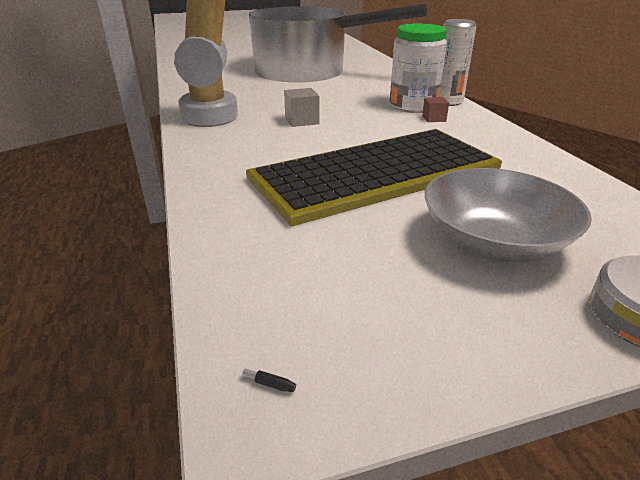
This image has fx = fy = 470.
| sensor-to-bowl at [506, 213] distance | 49.8 centimeters |
| closer: the surface at [462, 92] or the keyboard at [363, 174] | the keyboard at [363, 174] |
| distance between the surface at [519, 257] and the keyboard at [363, 174] | 21.7 centimeters |
| the cube at [435, 109] depth (from camera) | 74.3 centimeters |
| which farther the can at [457, 59] or the surface at [562, 229] | the can at [457, 59] |
| the surface at [519, 257] range from camera | 40.3 centimeters |
